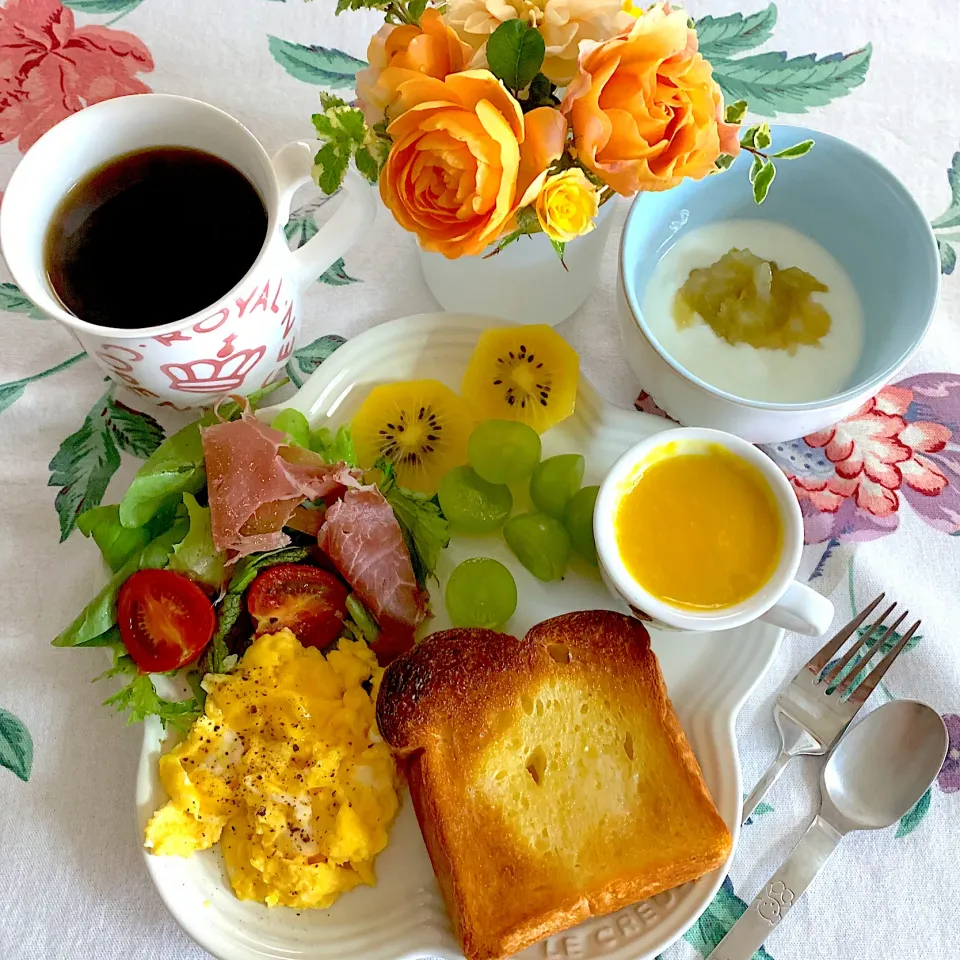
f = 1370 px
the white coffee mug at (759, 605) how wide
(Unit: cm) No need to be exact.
8 cm.
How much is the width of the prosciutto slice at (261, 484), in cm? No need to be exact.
5 cm.
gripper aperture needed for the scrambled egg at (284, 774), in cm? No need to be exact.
9 cm.
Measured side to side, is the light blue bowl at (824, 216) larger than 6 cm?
Yes.
